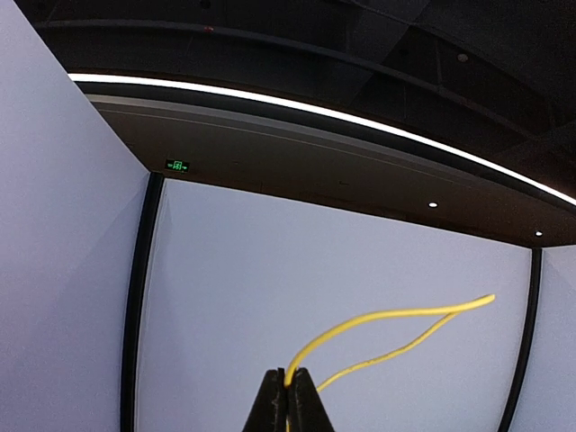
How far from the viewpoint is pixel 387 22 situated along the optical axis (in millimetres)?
1565

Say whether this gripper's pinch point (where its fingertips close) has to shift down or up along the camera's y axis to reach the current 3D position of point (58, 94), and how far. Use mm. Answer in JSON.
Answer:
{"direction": "up", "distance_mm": 183}

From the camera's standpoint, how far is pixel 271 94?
6.964ft

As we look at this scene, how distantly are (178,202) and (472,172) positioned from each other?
2866 mm

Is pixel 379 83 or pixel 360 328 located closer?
pixel 360 328

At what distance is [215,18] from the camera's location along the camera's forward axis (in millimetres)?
1900

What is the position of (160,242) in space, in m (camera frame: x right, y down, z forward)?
(-0.271, 0.057, 0.664)

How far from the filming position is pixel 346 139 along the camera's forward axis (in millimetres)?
2554

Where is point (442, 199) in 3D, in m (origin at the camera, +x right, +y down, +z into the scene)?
(1.844, -0.206, 3.190)

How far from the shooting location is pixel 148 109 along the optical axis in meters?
2.504

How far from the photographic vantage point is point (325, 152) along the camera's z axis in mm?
2778

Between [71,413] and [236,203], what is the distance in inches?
21.32

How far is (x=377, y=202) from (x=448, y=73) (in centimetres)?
194.9

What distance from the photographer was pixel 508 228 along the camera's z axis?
140.93 inches

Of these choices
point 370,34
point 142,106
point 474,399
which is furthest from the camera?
point 142,106

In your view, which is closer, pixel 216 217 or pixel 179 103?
pixel 216 217

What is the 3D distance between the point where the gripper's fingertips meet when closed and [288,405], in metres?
0.015

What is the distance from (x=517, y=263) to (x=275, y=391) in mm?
1059

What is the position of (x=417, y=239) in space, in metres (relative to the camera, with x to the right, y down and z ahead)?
(0.355, 0.058, 0.748)

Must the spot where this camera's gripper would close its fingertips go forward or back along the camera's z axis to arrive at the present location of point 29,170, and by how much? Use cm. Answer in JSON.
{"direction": "forward", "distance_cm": 13.9}

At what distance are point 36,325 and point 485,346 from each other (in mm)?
1066

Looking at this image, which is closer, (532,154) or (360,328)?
(360,328)

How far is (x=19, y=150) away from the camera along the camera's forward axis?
0.686 ft

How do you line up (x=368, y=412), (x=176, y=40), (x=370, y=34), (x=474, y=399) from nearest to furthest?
(x=368, y=412)
(x=474, y=399)
(x=370, y=34)
(x=176, y=40)

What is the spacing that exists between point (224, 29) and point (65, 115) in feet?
6.624

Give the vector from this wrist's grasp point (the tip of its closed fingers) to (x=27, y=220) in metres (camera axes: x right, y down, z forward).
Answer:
(-0.259, -0.050, 0.148)

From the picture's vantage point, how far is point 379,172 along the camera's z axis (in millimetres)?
2936
